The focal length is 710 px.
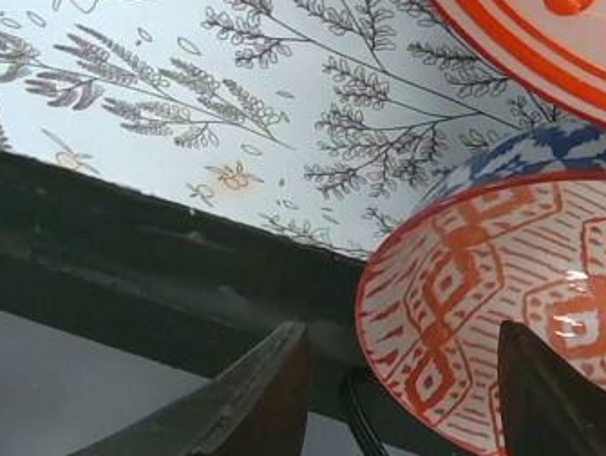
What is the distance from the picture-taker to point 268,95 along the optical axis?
207 millimetres

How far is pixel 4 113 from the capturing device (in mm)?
257

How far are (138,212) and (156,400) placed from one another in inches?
6.20

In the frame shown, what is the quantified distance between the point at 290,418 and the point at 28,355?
321 millimetres

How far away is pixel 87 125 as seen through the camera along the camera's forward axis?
24.5cm

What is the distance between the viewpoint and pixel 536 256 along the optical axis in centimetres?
19.4

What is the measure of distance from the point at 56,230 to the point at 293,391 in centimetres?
20.3

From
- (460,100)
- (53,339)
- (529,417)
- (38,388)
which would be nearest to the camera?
(529,417)

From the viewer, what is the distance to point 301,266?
263 mm

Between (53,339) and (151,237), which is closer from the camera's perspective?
(151,237)

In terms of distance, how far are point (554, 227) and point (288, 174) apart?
85 mm

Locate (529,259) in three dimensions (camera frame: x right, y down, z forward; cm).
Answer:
(6.4, 0.9, 19.5)

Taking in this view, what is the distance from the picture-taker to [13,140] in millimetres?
266

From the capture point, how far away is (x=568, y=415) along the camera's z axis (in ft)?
0.287

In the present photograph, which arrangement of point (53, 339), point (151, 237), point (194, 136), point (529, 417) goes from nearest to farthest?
point (529, 417)
point (194, 136)
point (151, 237)
point (53, 339)

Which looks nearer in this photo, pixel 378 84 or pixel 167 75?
pixel 378 84

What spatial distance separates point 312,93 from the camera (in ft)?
0.658

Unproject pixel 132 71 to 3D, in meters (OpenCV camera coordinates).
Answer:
(-0.049, -0.046, 0.220)

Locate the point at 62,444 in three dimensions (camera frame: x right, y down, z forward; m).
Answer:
(-0.161, 0.147, 0.506)

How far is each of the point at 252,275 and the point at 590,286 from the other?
131 mm

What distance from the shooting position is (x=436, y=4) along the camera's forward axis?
0.101 metres

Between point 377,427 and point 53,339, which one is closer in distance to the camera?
point 377,427

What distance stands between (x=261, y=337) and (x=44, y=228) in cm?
9.8
